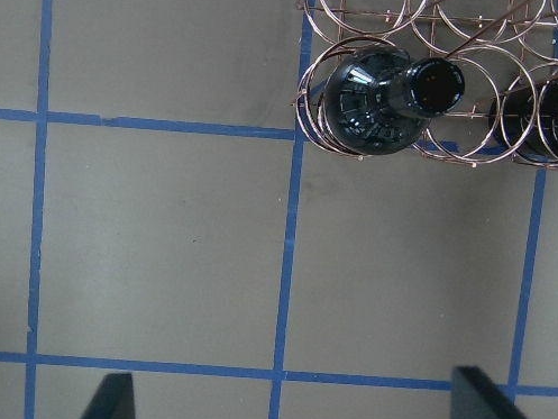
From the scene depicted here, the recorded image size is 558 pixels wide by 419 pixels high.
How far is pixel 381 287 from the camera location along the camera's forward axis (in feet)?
1.72

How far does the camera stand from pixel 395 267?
0.52 metres

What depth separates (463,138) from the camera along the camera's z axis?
50.9cm

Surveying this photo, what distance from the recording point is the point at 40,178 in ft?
1.60

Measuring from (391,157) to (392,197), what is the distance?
0.04 m

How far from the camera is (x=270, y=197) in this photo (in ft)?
1.66

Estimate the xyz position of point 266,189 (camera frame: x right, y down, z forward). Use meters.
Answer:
(-0.012, -0.020, 0.503)

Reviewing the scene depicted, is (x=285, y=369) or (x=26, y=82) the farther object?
(x=285, y=369)

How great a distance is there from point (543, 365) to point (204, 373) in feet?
1.13

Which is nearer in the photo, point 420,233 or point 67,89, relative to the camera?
point 67,89

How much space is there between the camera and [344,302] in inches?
20.66

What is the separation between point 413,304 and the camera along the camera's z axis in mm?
529

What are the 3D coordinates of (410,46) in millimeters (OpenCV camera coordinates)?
(125, -155, 492)

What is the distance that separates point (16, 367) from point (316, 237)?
12.84 inches

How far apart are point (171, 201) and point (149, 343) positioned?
5.68 inches

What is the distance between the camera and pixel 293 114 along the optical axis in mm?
494

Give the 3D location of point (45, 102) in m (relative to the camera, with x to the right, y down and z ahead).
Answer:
(-0.221, -0.101, 0.478)

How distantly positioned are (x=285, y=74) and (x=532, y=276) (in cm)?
31.8

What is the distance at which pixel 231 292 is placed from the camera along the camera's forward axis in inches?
20.32

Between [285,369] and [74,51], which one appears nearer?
[74,51]

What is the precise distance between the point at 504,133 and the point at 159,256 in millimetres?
335
